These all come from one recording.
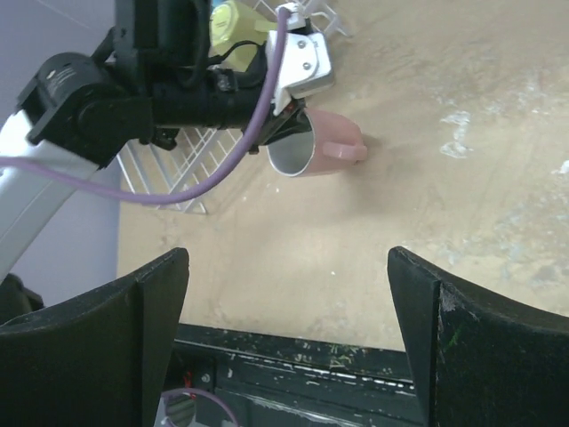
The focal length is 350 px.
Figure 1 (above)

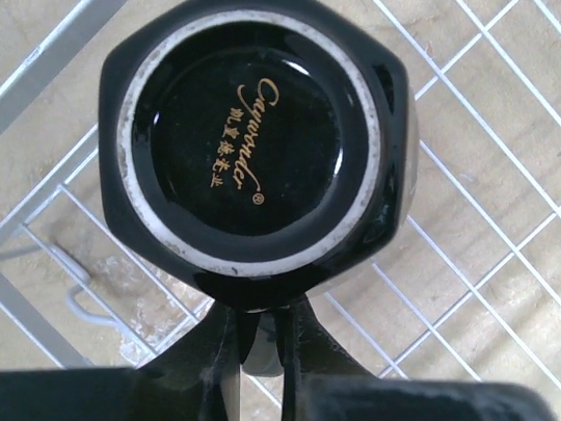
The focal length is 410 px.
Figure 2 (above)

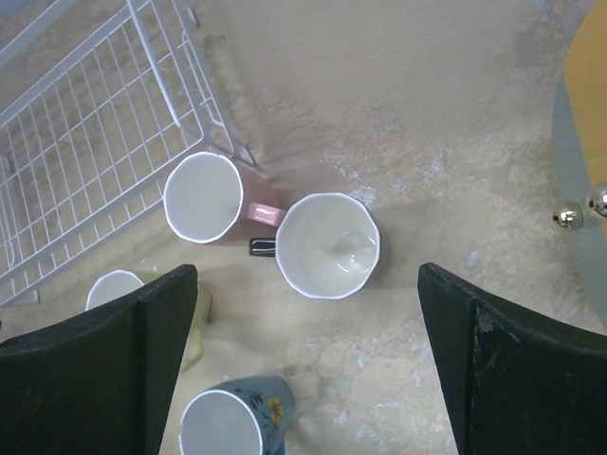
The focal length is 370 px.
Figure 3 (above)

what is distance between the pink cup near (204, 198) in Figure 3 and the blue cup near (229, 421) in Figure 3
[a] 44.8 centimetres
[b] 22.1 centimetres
b

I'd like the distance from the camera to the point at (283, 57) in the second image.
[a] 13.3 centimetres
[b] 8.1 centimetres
b

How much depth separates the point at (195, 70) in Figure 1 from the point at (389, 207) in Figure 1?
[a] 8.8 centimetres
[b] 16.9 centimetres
b

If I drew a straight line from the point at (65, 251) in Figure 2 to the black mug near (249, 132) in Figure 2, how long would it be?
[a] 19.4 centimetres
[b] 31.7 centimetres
a

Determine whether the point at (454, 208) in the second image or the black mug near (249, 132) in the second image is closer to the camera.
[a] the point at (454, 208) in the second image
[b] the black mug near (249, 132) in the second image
b

